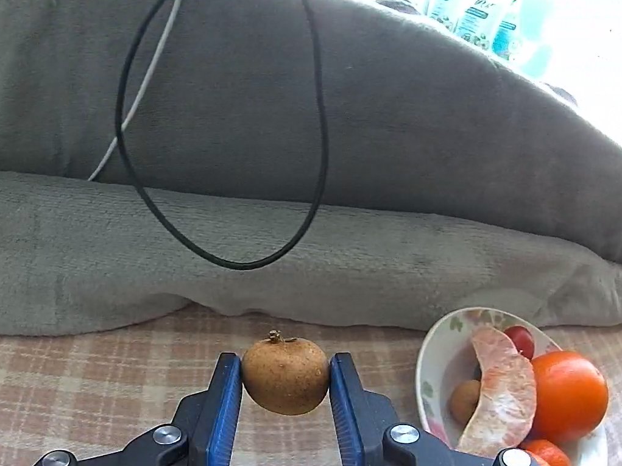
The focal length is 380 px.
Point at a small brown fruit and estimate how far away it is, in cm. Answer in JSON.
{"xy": [284, 372], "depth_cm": 10.7}
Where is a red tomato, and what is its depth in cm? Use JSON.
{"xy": [518, 334], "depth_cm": 23.0}
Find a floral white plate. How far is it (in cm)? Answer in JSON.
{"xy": [446, 358], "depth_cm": 22.7}
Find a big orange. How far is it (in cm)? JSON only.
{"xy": [572, 388], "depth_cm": 17.7}
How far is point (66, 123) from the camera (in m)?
0.181
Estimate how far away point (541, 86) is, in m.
0.214
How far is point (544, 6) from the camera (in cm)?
40.4
